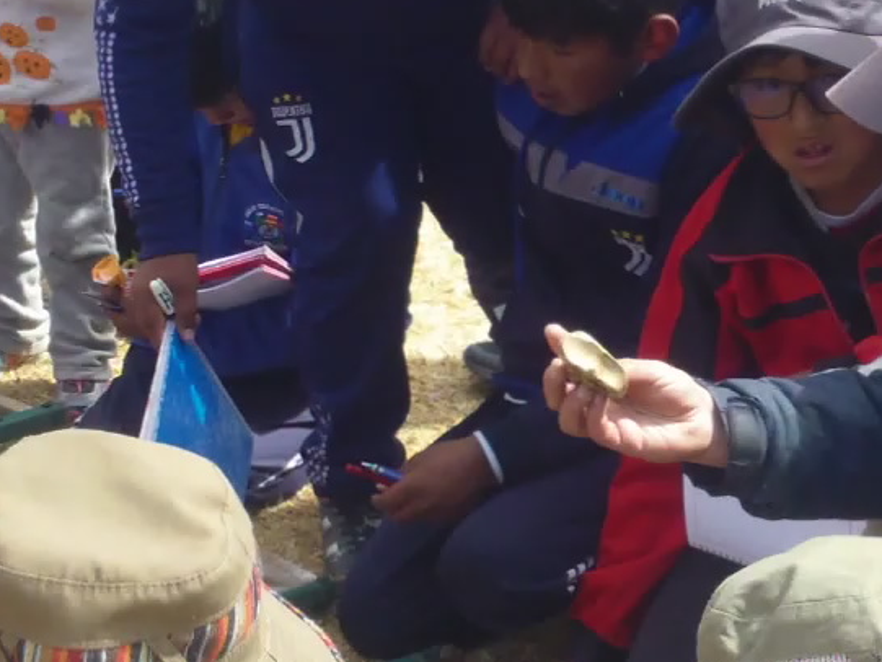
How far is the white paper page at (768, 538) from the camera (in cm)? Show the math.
Endpoints: (683, 488), (864, 530)
Actual size ≈ 26.1 cm
Size in pixels = √((864 - 683)² + (530 - 488)²) = 186 px
Focal length ≈ 2080 px
Distance from the camera = focal length × actual size / size in pixels = 2080 × 26.1 / 186 = 291.9 cm
